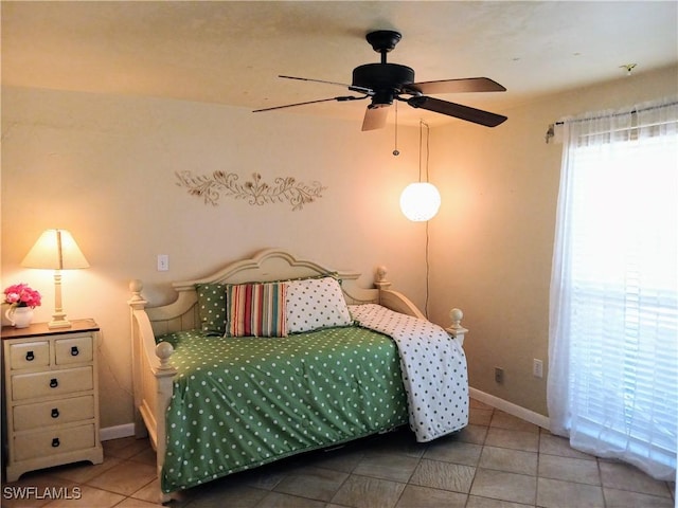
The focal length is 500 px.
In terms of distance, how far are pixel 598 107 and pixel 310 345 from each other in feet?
7.36

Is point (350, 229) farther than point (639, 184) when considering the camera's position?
Yes

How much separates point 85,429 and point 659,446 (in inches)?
126

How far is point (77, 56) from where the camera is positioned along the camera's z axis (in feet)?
8.00

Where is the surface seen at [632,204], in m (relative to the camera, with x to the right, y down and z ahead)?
(1.65, -0.28, 2.80)

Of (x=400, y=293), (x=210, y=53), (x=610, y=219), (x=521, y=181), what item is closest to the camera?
(x=210, y=53)

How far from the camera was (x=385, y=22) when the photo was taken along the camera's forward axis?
6.64 feet

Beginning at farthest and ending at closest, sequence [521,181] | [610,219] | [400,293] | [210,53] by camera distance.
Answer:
[400,293]
[521,181]
[610,219]
[210,53]

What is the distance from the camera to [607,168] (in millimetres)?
2906

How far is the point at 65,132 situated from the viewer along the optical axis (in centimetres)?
307

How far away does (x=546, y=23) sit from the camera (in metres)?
2.05

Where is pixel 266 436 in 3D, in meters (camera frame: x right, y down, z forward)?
(-0.39, 0.98, 2.67)

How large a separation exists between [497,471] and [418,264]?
195 centimetres

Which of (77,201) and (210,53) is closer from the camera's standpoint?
(210,53)

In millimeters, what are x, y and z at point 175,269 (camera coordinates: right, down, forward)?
(-1118, 105, 3412)

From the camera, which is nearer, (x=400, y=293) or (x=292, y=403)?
(x=292, y=403)

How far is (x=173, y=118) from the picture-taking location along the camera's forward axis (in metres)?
3.34

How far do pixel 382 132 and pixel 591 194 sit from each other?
1.74 m

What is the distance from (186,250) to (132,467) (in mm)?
1384

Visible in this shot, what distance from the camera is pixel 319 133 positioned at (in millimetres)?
3867

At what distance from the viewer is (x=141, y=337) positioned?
117 inches

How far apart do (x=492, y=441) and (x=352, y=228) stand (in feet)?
6.14

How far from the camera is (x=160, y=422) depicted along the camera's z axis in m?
2.44
